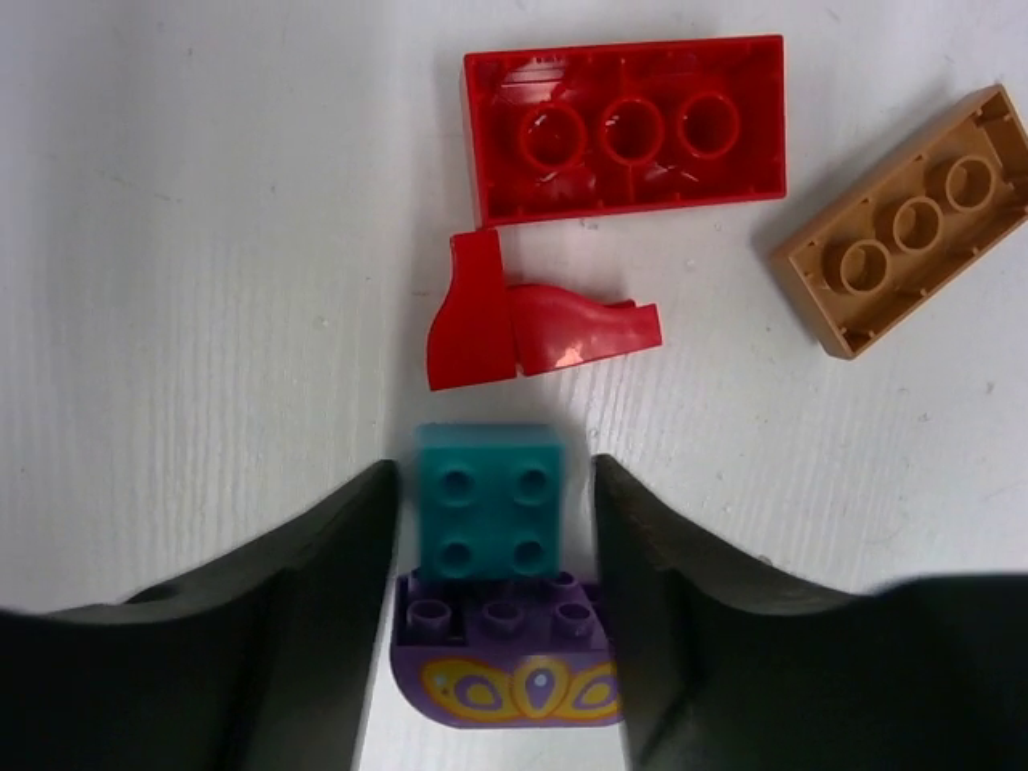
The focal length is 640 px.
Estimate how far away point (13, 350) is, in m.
0.134
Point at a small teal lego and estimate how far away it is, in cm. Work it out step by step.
Location: (490, 481)
Edges: (490, 424), (490, 579)
Apparent size = 579 - 424 = 155 px
Physical size ~ 3.5 cm
Depth = focal length * physical size / apparent size = 640 * 3.5 / 155 = 14.5 cm
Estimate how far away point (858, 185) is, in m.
0.150
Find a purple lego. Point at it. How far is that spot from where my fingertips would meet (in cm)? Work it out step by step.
Where the fingertips would meet: at (494, 472), depth ~ 14.9 cm
Purple lego: at (501, 654), depth ~ 13.2 cm
Ahead = object depth - fingertip depth = 13.2 - 14.9 = -1.7 cm
Right of the fingertips ~ 0.2 cm
Down from the fingertips ~ 3.6 cm
Straight-line distance = sqrt(ahead**2 + right**2 + down**2) = sqrt((-1.7)**2 + 0.2**2 + 3.6**2) = 4.0 cm
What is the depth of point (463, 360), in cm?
13.5
